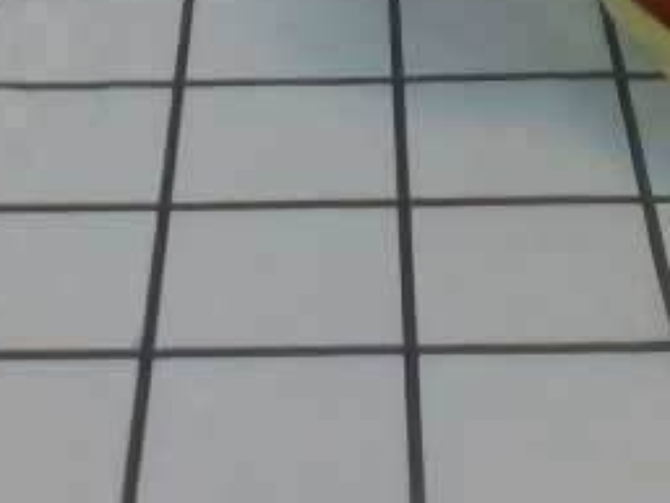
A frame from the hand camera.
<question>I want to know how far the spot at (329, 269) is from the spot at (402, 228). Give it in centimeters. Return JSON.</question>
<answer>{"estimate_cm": 1.8}</answer>
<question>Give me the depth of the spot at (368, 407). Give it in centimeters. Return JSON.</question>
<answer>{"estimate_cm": 27.9}</answer>
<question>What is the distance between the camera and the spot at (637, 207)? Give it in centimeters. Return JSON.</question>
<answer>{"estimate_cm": 31.1}</answer>
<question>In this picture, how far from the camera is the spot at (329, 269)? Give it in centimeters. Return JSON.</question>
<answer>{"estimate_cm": 30.4}</answer>
